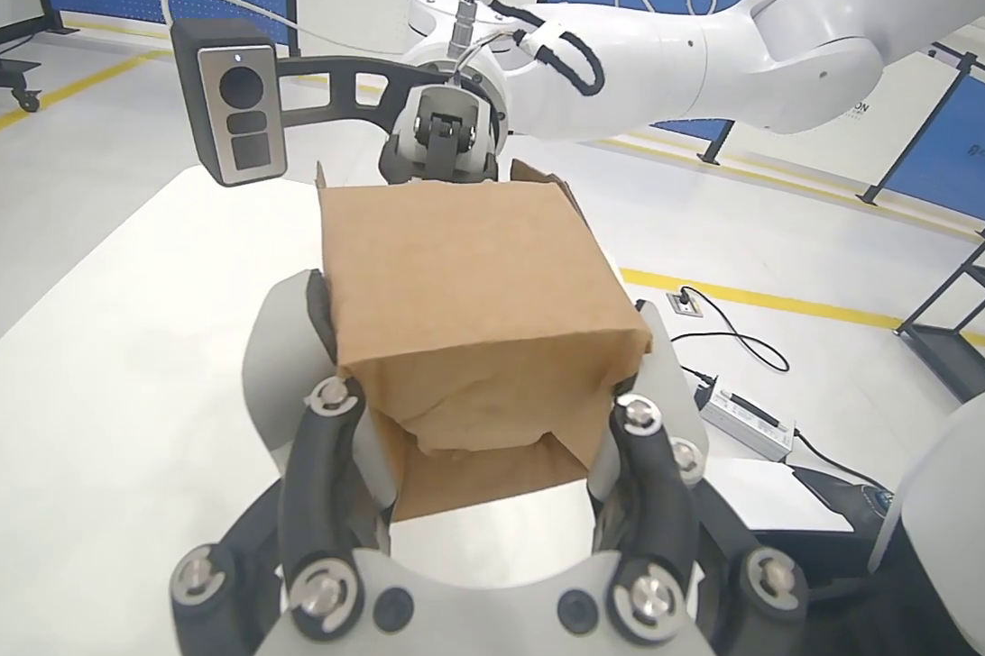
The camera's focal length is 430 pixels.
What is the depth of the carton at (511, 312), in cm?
9.9
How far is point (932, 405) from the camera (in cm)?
155.4
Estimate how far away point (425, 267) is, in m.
0.106
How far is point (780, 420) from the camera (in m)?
1.277
